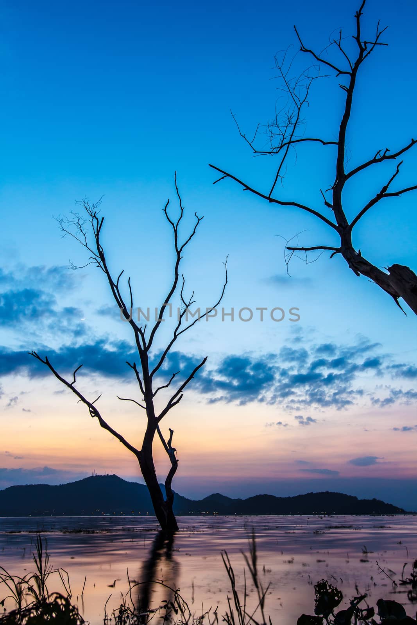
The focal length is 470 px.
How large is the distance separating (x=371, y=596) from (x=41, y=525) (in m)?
32.9

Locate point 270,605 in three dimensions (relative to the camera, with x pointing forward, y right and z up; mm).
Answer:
(4664, 612, -2905)

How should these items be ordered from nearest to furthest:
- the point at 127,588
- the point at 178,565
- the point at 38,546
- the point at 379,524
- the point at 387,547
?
the point at 38,546, the point at 127,588, the point at 178,565, the point at 387,547, the point at 379,524

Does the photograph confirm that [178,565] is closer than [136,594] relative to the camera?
No

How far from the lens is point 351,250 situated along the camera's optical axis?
200 inches

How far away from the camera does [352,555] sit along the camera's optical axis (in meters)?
9.20

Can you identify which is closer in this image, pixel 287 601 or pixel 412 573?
pixel 287 601

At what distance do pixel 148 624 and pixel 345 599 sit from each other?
7.03ft

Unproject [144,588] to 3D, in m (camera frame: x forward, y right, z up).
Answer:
(5.48, -0.75, -3.22)

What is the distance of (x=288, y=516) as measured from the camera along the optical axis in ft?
193

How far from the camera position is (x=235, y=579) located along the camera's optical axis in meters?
6.02

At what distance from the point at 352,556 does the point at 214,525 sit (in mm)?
20445

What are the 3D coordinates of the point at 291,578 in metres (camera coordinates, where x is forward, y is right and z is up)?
(6.29, 1.11, -3.56)

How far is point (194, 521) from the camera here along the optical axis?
39.8m

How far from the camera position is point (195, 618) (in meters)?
3.89

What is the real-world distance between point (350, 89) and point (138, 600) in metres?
6.05

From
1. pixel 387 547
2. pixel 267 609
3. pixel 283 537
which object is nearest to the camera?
pixel 267 609

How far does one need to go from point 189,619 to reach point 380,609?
155cm

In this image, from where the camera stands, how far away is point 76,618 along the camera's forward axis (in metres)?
2.66

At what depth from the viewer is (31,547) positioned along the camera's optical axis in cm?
1172

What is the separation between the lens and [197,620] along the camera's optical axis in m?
3.66

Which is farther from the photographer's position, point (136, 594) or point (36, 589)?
point (36, 589)

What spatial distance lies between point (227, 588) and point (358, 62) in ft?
21.1
